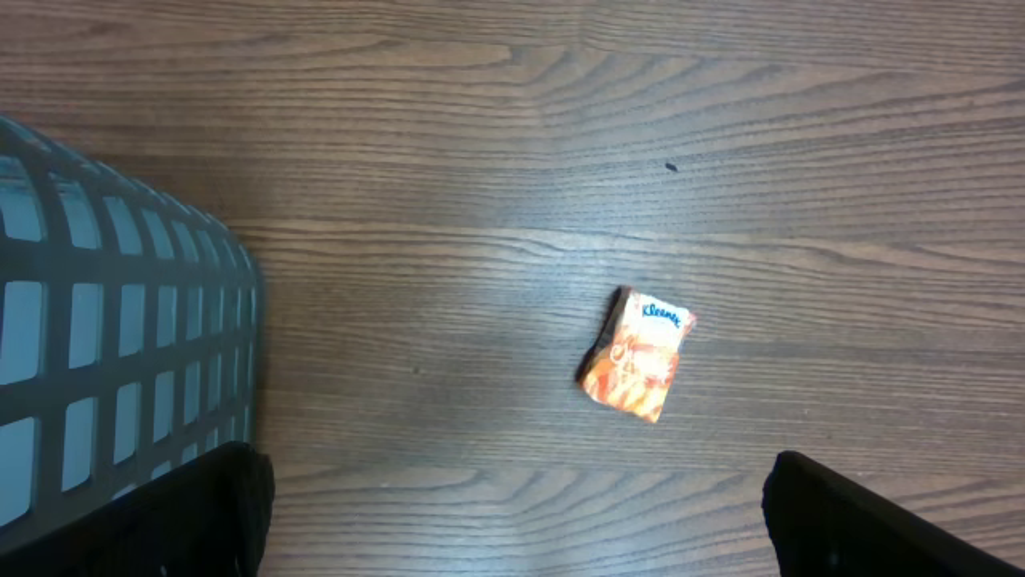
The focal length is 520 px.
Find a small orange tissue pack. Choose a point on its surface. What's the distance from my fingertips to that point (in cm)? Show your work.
Where the fingertips would meet: at (509, 474), depth: about 9.5 cm
Small orange tissue pack: at (631, 366), depth: about 32.4 cm
Forward = object depth - fingertip depth = 32.4 - 9.5 = 22.9 cm
Right of the fingertips: about 7.4 cm
Down from the fingertips: about 1.4 cm
Total distance = sqrt(forward^2 + right^2 + down^2) = sqrt(22.9^2 + 7.4^2 + 1.4^2) = 24.1 cm
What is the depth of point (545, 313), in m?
0.352
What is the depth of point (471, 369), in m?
0.351
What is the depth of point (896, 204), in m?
0.361
